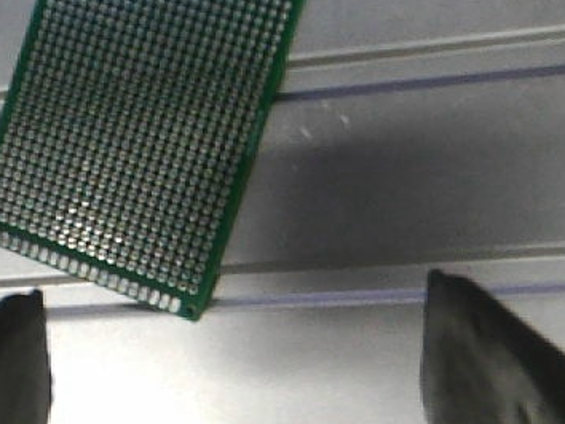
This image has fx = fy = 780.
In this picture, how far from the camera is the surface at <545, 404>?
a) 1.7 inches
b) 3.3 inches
b)
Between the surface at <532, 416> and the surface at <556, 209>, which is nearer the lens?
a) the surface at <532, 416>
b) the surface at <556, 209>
a)
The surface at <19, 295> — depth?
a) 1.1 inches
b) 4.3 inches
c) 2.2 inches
b)
